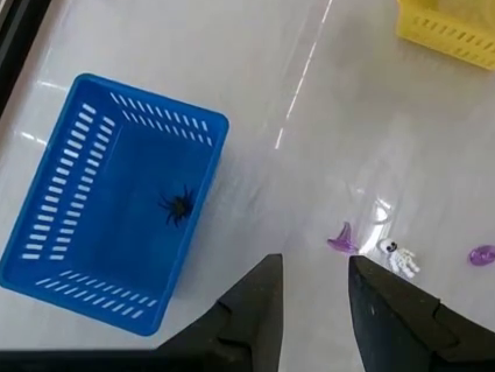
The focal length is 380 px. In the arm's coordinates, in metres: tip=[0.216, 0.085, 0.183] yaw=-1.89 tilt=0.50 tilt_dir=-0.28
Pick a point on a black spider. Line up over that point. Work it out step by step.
Black spider: pixel (178, 205)
Spot straight below the gripper: (303, 267)
Gap right in the image ≈ -0.099 m
Gap up in the image ≈ 0.049 m
Image right, in the arm's axes = (cos(yaw), sin(yaw)) = (cos(-1.89), sin(-1.89)) = (-0.314, -0.949)
Image up, in the arm's axes = (-sin(yaw), cos(yaw)) = (0.949, -0.314)
Move = gap right · image right + gap up · image up = -0.099 · (-0.314, -0.949) + 0.049 · (0.949, -0.314) = (0.078, 0.079) m
New position = tip + move = (0.216, 0.085) + (0.078, 0.079) = (0.294, 0.164) m
Length of the move = √(0.078² + 0.079²) = 0.111 m
Lined up to begin with (within 0.02 m)? 0.111 ≥ 0.02, so no
